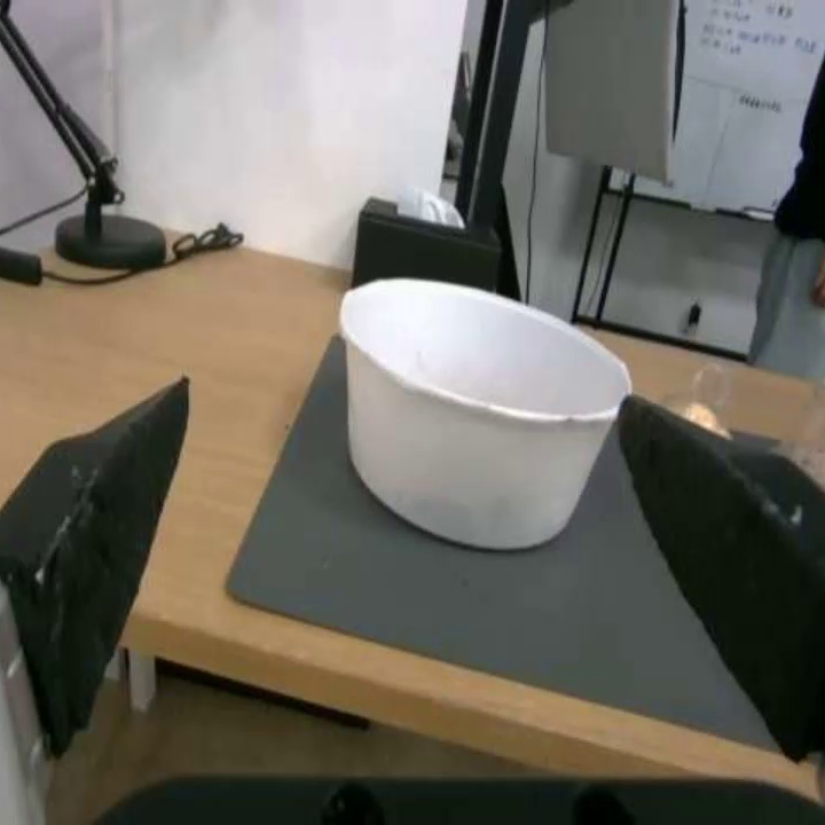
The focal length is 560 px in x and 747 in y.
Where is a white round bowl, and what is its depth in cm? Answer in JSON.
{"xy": [463, 460], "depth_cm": 36.1}
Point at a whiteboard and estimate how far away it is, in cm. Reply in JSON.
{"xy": [754, 49], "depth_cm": 246.8}
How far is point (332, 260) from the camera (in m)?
0.92
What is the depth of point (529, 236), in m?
2.93
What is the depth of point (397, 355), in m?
0.52
